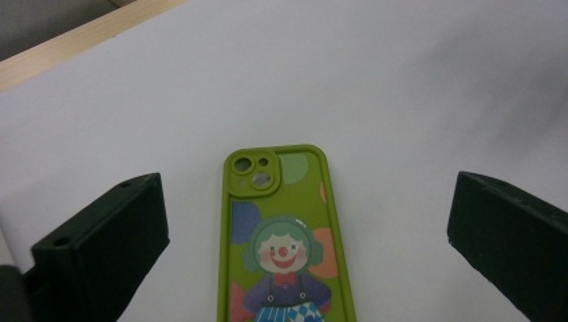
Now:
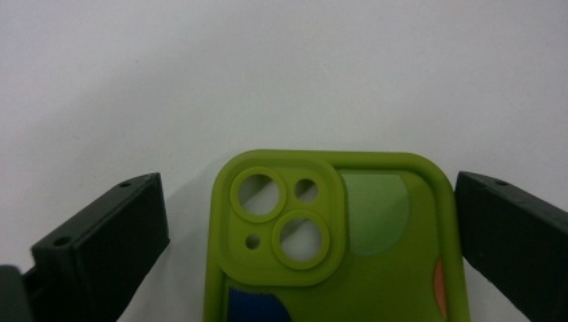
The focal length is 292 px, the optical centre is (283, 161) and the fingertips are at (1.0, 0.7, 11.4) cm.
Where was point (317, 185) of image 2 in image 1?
[268, 160]
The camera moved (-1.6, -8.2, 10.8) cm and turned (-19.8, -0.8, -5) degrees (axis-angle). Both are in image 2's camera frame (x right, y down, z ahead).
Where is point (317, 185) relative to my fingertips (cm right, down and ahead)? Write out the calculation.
Same point in image 1: (268, 160)
Lens distortion: small
Without the rotation = (268, 160) rotated by (19.8, 0.8, 5) degrees = (276, 54)
Disparity in y = 54 − 185 = -131 px
Pixels from centre = 54 − 161 = -107 px
Depth = (focal length × move down − pixels from centre × move ahead) / disparity = (292 × (-8.2) − (-107) × 10.8) / (-131) = (-2394.4 − (-1155.6)) / (-131) = -1238.8 / (-131) = 9.5 cm
Right of the camera = (x − centre x) × depth / focal length = (317 − 283) × 9.5 / 292 = 1.1 cm
Down from the camera = (y − centre y) × depth / focal length = (185 − 161) × 9.5 / 292 = 0.8 cm
From the fingertips = (right, down, depth) − fingertips = (1.1, 0.8, 9.5) − (1.0, 0.7, 11.4) = (0.1, 0.1, -1.9) cm
Between the fingers? yes
